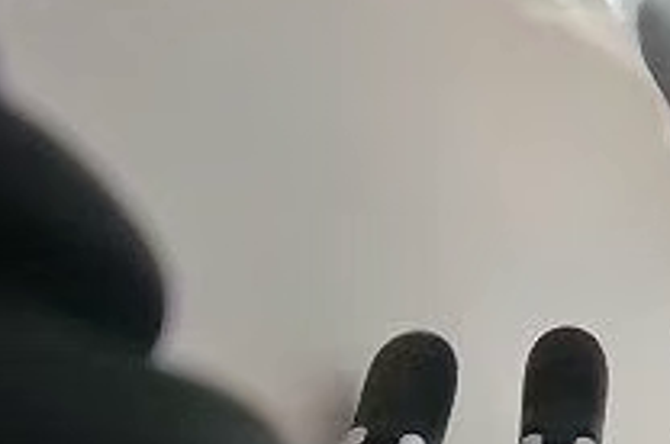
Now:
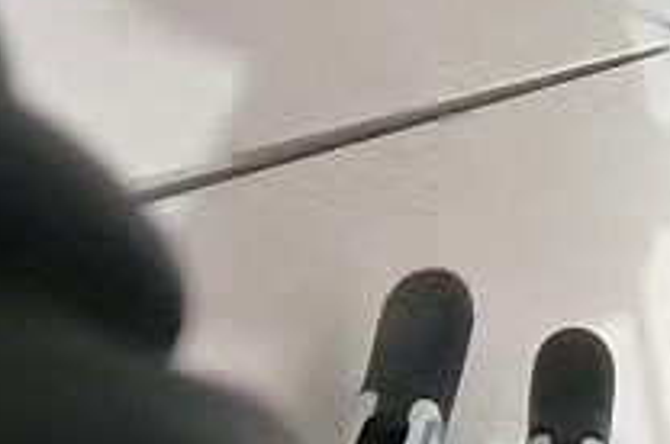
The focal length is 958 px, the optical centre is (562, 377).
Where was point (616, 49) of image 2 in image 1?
out of view
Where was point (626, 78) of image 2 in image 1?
out of view
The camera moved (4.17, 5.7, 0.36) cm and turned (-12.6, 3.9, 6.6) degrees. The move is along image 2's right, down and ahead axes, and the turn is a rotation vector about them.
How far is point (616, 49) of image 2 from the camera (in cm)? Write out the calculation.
Match in image 1: out of view, so can't triangulate
Depth by eye ≈ 40.1 cm
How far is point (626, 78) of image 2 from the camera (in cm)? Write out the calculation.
Match in image 1: out of view, so can't triangulate
Depth by eye ≈ 38.6 cm
